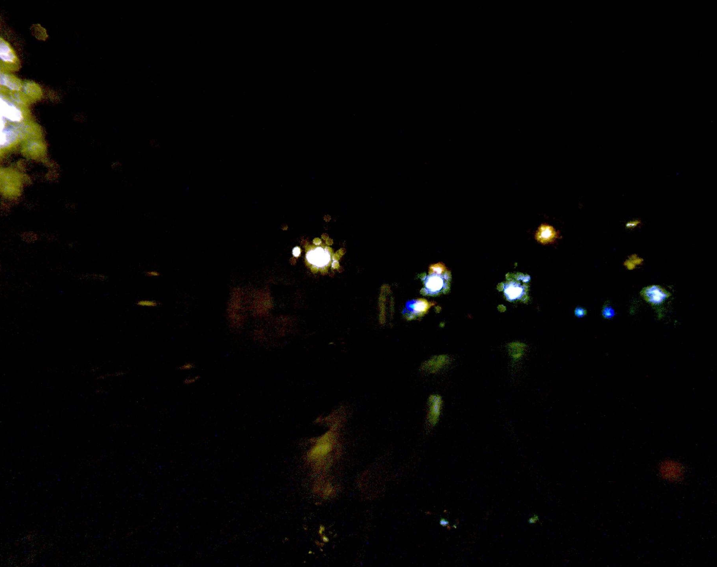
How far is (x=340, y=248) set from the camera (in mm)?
18361

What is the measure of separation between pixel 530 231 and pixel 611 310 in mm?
14463

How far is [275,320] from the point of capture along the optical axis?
560 inches

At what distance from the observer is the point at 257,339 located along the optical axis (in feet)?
44.0

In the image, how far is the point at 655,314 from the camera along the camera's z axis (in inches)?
1277

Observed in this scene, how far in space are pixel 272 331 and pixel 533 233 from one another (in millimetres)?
40673

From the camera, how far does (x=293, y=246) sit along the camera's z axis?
15.6m

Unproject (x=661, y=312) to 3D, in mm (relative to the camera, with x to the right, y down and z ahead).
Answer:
(28778, 2757, 33079)

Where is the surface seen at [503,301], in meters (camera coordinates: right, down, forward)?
(20.03, 2.53, 49.30)

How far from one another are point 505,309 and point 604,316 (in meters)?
13.8

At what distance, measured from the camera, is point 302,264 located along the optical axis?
52.6ft

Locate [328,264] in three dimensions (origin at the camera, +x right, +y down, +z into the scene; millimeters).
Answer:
(-1508, -879, 17786)

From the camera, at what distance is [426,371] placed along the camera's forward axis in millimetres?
10469

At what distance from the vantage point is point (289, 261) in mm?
15359

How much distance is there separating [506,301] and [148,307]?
4682cm

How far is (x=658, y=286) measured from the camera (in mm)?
32432
